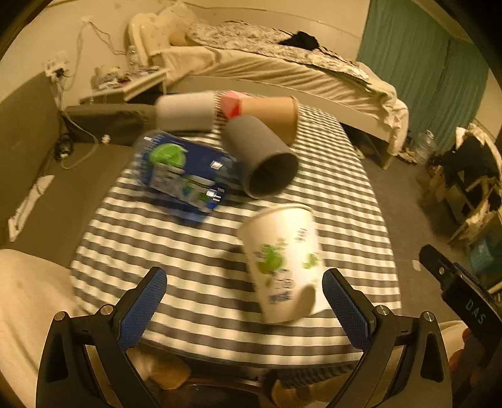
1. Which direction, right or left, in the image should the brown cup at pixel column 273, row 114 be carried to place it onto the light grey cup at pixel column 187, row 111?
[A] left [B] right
A
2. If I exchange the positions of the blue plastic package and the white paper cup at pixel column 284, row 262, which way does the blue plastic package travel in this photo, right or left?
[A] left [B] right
B
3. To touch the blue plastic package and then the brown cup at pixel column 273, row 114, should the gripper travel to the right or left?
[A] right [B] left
A
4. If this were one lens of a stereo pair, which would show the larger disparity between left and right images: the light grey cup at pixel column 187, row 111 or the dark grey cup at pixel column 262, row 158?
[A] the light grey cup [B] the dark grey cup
B
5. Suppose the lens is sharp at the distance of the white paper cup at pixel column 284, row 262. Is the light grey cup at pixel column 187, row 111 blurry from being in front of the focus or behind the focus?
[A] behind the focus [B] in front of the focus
A
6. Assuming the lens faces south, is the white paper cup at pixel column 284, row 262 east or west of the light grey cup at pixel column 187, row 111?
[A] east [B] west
B
